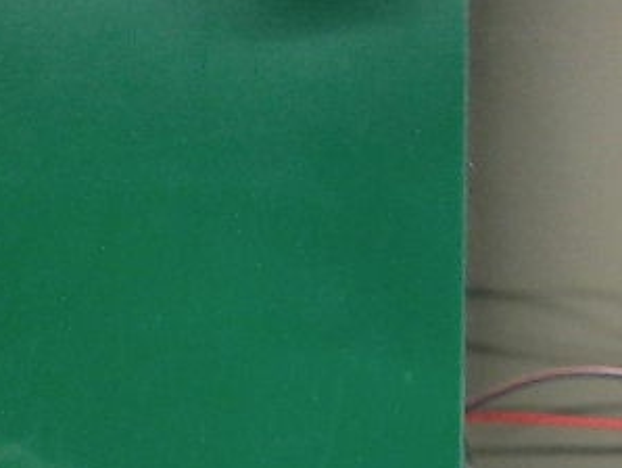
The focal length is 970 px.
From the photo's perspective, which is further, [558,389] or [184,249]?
[558,389]

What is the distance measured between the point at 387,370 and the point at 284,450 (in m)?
0.026

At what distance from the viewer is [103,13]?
197 millimetres

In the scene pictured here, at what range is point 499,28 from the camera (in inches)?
10.28

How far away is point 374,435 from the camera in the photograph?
0.191m

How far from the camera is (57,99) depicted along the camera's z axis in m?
0.198

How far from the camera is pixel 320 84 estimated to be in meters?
0.193

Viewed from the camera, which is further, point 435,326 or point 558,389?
point 558,389

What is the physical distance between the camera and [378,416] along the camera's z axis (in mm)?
191

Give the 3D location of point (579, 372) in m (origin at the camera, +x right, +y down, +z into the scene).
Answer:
(0.073, 0.038, 0.259)

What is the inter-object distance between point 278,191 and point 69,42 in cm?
5.0

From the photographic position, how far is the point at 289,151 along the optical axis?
19.3cm

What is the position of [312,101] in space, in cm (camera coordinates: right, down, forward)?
(0.0, -2.6, 19.3)

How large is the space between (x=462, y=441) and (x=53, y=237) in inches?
3.58

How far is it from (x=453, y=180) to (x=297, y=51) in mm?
40

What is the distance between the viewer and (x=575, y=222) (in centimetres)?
25.9

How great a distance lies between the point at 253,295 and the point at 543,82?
0.112m

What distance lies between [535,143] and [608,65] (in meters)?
0.028

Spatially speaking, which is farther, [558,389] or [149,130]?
[558,389]

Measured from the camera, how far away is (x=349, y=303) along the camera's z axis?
19.2cm

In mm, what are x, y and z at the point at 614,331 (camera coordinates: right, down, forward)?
(83, 26, 258)
